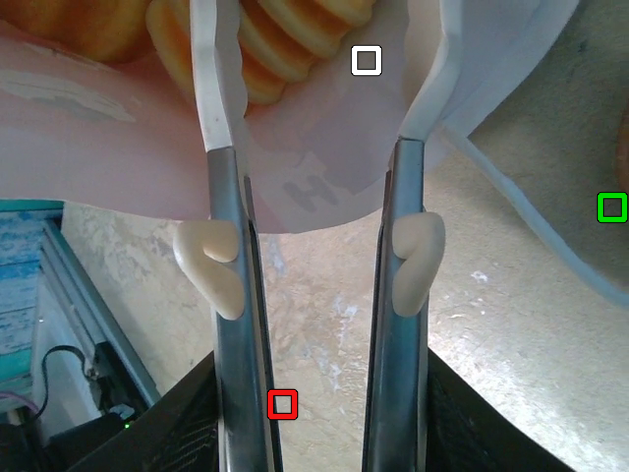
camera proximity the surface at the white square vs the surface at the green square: the surface at the green square
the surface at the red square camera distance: 22cm
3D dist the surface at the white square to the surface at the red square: 18cm
